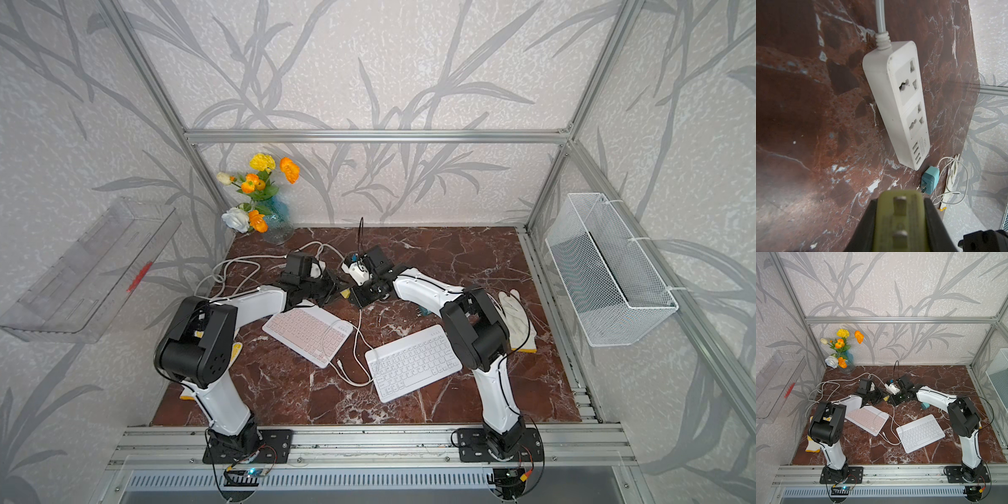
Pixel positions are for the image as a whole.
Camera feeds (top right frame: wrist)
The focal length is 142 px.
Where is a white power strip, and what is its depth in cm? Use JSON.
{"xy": [897, 105], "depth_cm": 13.8}
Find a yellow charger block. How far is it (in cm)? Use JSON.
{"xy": [899, 220], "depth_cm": 7.5}
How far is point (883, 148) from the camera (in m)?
0.187
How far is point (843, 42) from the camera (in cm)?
11.4
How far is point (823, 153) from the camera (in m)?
0.122
